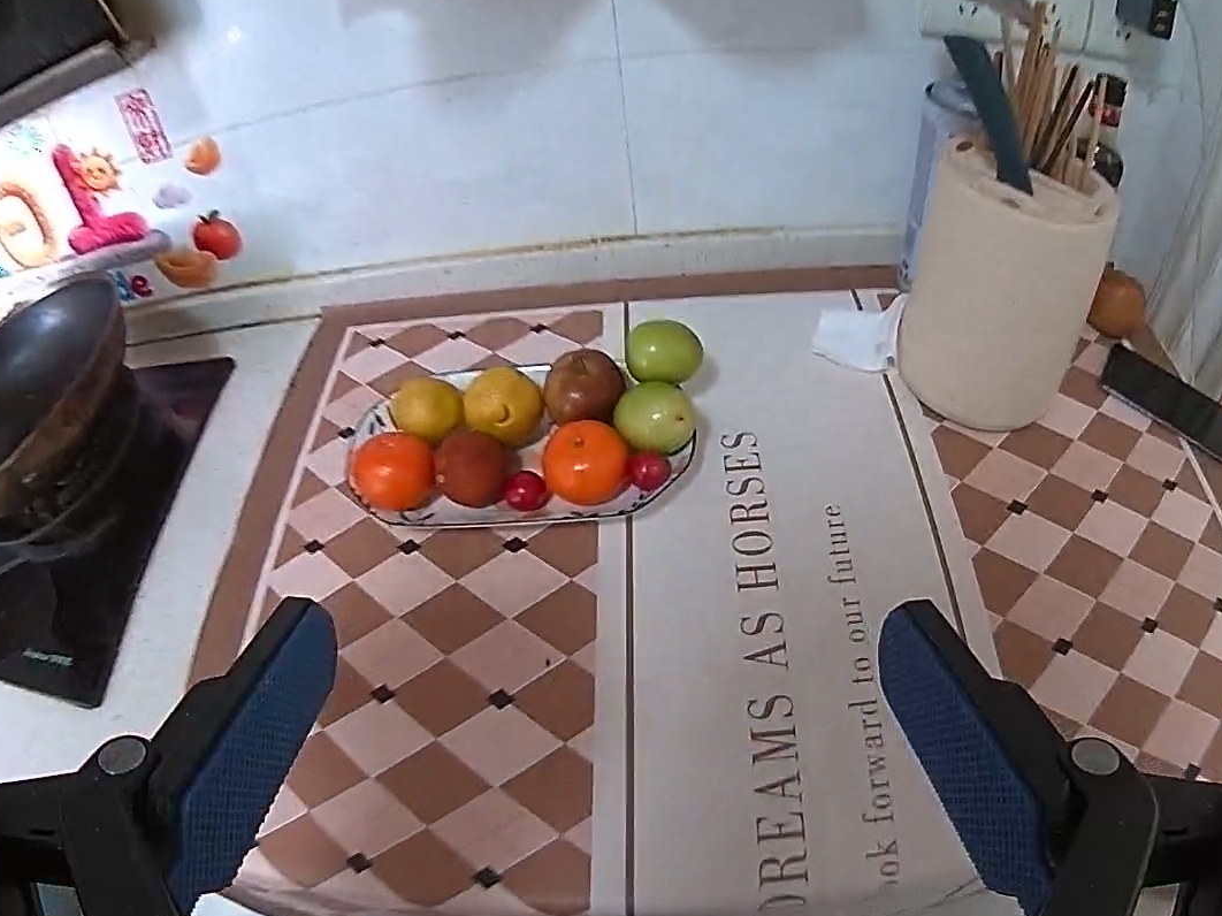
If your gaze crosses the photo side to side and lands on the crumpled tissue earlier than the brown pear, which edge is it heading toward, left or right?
left

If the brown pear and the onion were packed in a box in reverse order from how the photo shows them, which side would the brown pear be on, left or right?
right

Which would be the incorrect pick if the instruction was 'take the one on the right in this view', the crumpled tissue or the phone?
the crumpled tissue

